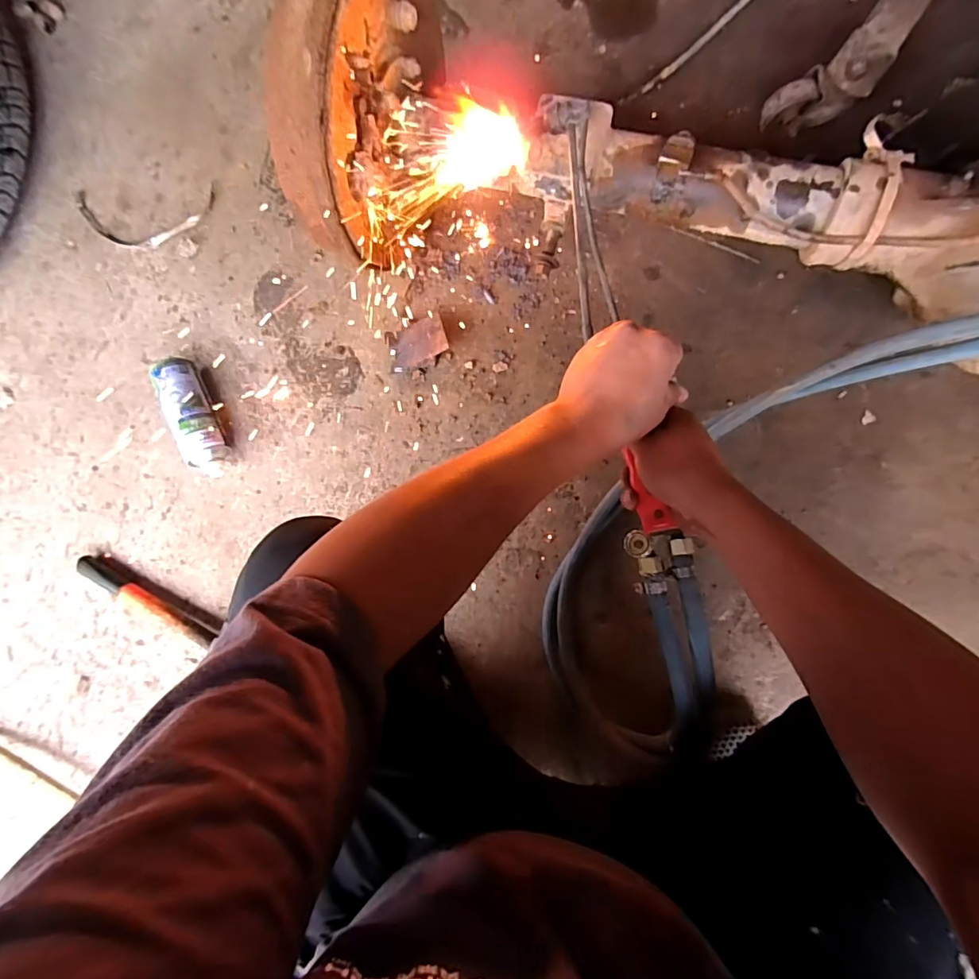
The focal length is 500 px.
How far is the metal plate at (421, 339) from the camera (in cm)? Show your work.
Endpoints: (394, 359), (446, 332)
True size ≈ 8.6 cm
Size in pixels = √((446 − 394)² + (359 − 332)²) = 59 px
Distance = focal length × true size ÷ size in pixels = 500 × 8.6 ÷ 59 = 72.9 cm
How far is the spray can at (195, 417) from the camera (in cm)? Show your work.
Endpoints: (168, 358), (216, 477)
True size ≈ 19.8 cm
Size in pixels = √((216 − 168)² + (477 − 358)²) = 128 px
Distance = focal length × true size ÷ size in pixels = 500 × 19.8 ÷ 128 = 77.3 cm
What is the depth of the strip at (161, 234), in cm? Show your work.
Endpoints: (77, 208), (215, 201)
True size ≈ 23.2 cm
Size in pixels = √((215 − 77)² + (208 − 201)²) = 138 px
Distance = focal length × true size ÷ size in pixels = 500 × 23.2 ÷ 138 = 84.1 cm
